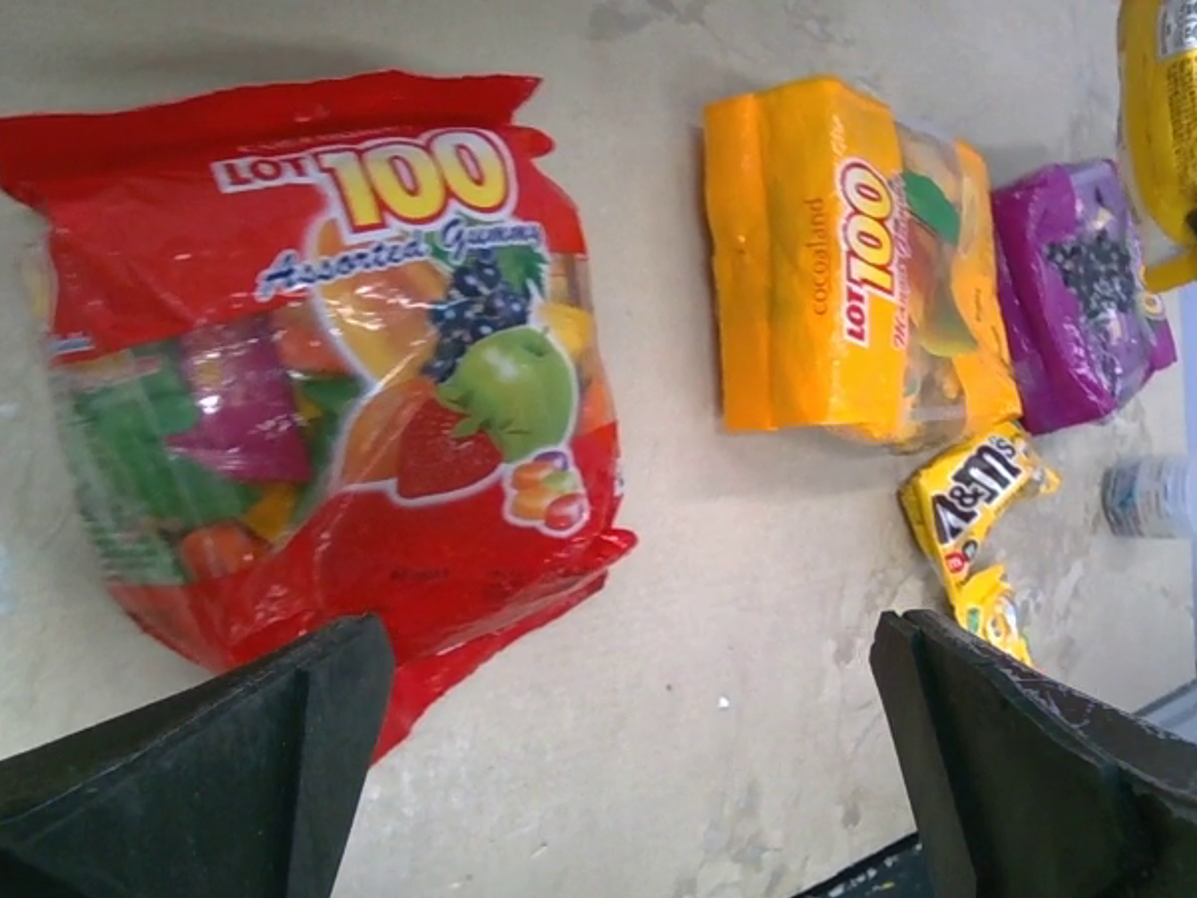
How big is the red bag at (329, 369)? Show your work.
Physical size ≈ 17.5 cm
Edges: (261, 87), (415, 718)
Size in pixels = √((415 − 261)² + (718 − 87)²) = 650 px
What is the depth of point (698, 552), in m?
0.353
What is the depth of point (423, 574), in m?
0.231
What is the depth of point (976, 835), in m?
0.106
